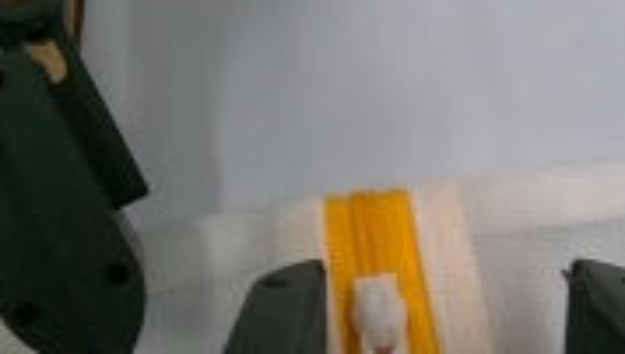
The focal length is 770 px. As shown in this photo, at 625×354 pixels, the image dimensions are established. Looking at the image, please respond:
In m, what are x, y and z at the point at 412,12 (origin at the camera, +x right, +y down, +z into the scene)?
(0.020, -0.032, 0.152)

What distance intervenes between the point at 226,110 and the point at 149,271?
0.04 m

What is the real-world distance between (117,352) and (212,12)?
7.8 cm

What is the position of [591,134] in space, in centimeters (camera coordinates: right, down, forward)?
(5.0, -0.8, 13.5)

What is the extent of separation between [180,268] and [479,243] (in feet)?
0.15

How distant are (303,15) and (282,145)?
0.03m

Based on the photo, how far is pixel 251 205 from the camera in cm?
13.1

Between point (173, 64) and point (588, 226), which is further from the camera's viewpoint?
point (173, 64)

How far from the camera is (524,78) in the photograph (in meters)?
0.14

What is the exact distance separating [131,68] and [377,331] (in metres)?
0.07

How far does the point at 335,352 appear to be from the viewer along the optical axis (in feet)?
0.33

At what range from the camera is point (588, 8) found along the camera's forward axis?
0.495ft

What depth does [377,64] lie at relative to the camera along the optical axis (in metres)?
0.15

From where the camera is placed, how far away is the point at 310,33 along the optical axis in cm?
15.1

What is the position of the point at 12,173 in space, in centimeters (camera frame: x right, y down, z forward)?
(-3.6, 0.0, 9.7)

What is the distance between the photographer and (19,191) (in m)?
0.10

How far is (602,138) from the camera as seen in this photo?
13.4cm

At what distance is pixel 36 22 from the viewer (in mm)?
100

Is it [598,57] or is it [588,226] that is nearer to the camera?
[588,226]

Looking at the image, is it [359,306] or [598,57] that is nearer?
[359,306]

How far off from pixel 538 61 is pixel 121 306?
9.0 centimetres
